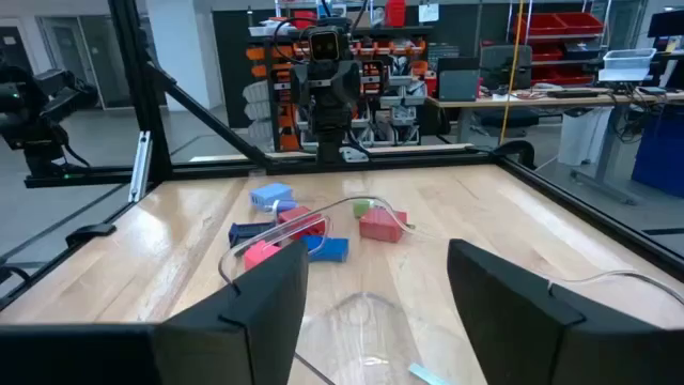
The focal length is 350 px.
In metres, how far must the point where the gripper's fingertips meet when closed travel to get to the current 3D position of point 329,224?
0.403

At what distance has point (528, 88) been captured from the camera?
2.825 meters

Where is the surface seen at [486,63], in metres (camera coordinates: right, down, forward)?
(1.188, -1.088, 2.848)

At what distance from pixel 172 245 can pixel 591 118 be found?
3591 mm

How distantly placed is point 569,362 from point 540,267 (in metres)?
0.389

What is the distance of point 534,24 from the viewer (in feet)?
13.780

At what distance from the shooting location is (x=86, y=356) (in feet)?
0.115

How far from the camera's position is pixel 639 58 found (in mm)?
2203

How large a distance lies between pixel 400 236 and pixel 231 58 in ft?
14.315

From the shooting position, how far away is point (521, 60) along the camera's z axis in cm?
275.1

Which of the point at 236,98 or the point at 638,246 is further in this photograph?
the point at 236,98

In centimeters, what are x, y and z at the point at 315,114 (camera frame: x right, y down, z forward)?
(-5.5, -15.8, 68.5)

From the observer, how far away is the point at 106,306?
35.4 cm

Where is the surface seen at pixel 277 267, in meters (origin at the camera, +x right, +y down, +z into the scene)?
(-0.016, 0.018, 0.083)

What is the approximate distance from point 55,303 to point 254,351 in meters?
0.422

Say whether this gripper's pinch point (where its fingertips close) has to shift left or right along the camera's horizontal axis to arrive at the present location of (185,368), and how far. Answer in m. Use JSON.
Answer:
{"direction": "left", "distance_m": 0.030}

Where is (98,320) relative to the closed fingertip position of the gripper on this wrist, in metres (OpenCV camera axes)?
(-0.250, 0.104, 0.225)

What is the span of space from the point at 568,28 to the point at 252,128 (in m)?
4.001

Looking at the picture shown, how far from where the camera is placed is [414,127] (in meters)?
2.349

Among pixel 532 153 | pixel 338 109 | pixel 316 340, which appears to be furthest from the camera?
pixel 532 153

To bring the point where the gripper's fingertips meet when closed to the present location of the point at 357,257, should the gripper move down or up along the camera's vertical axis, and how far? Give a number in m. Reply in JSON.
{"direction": "down", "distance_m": 0.059}

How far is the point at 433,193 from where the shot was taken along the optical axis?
61.1cm

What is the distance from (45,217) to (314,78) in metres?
2.997

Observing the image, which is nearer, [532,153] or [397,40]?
[532,153]

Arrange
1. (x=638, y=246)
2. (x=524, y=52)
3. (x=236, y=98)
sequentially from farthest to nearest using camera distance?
(x=236, y=98)
(x=524, y=52)
(x=638, y=246)

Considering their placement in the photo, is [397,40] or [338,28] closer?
[338,28]

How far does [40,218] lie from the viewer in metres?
2.547
